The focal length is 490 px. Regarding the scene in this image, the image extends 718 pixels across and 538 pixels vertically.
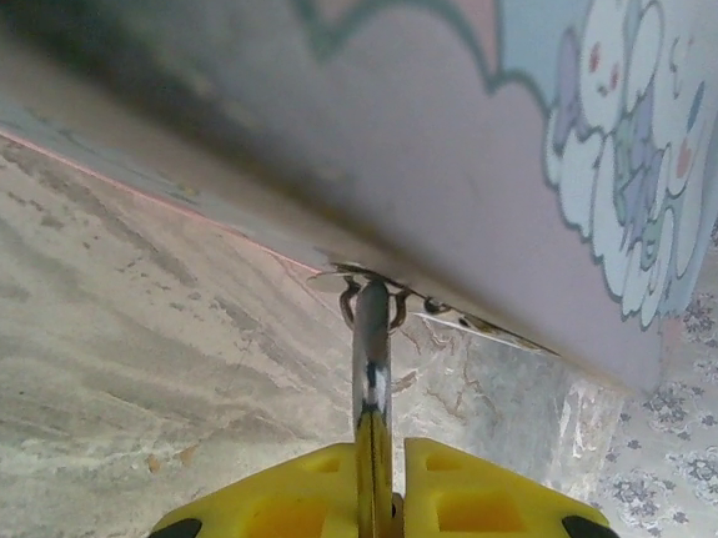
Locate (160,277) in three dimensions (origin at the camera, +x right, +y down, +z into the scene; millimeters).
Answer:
(-39, 2, 96)

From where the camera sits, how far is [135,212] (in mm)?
89

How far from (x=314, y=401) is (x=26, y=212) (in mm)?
89

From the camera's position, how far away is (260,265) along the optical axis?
11.4cm

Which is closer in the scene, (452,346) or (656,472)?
(452,346)

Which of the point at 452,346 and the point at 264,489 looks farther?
the point at 452,346

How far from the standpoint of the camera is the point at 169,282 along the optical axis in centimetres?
9.8

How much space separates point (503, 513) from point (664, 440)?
0.606 metres

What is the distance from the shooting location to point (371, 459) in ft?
0.240

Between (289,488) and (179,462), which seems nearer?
(289,488)

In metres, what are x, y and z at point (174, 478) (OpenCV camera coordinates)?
(-0.042, 0.048, 0.110)

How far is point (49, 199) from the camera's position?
7.8 centimetres

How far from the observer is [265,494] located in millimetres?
68

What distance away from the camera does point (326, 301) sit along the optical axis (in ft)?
0.442

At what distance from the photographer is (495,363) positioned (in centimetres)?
24.0

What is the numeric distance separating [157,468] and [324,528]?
61 millimetres

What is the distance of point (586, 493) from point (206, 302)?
49.4 centimetres

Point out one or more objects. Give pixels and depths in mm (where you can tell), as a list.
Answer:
- padlock (373, 491): 69 mm
- tin (528, 129)
- shackle (370, 341): 72 mm
